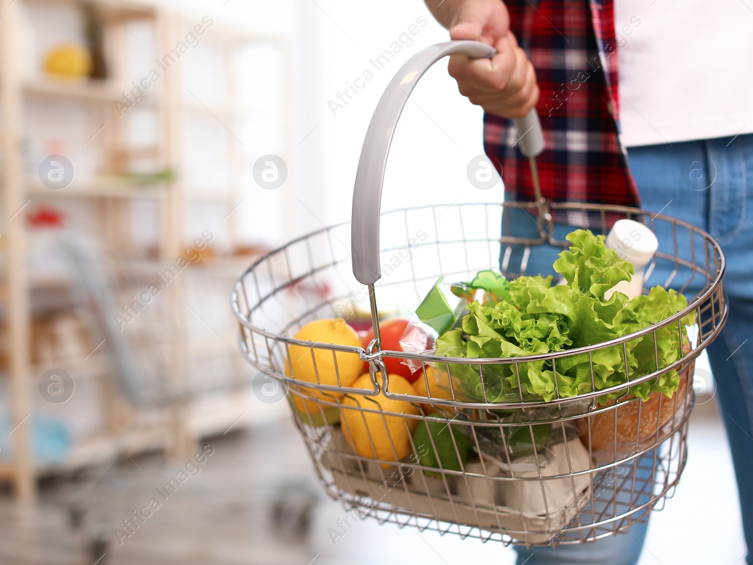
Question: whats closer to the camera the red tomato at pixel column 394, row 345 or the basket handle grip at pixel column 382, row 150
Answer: basket handle grip

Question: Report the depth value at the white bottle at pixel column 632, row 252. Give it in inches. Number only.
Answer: 32.9

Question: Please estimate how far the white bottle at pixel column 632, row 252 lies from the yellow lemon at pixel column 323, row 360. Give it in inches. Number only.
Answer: 11.2

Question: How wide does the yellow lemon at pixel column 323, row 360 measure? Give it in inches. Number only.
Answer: 2.5

